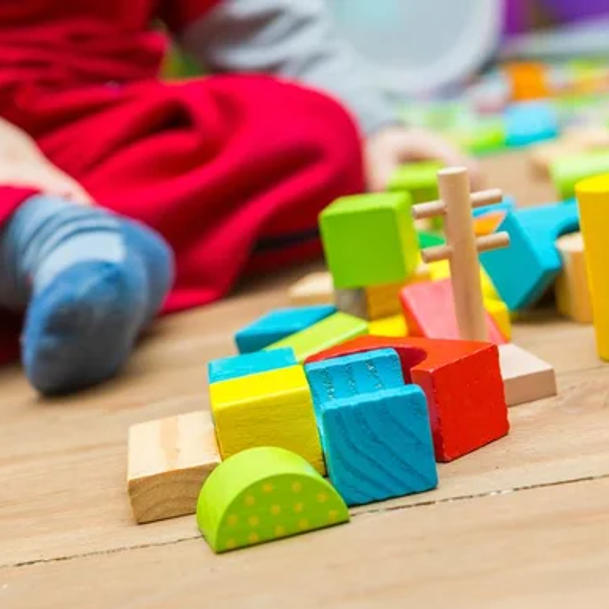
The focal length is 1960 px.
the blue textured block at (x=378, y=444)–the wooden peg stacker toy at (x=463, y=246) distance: 110 millimetres
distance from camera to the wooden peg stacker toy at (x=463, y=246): 657 millimetres
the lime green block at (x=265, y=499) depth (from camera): 554 millimetres
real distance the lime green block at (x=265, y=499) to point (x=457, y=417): 75 millimetres
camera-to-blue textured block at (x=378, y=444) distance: 570 millimetres
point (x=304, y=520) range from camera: 560 millimetres
